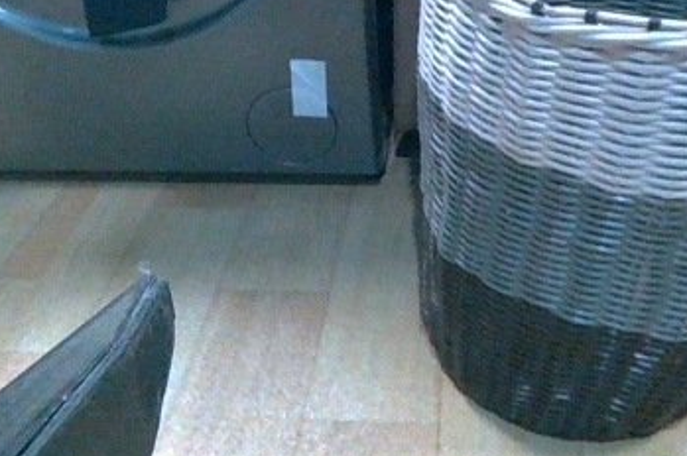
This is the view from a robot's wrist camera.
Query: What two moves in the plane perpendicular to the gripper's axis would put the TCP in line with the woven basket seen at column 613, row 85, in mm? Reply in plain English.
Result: To center the woven basket seen at column 613, row 85 on the tool axis, the gripper moves 120 millimetres right and 164 millimetres down.
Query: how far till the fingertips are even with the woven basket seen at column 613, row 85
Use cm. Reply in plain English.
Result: The approach depth from the fingertips to the woven basket seen at column 613, row 85 is about 36.5 centimetres.
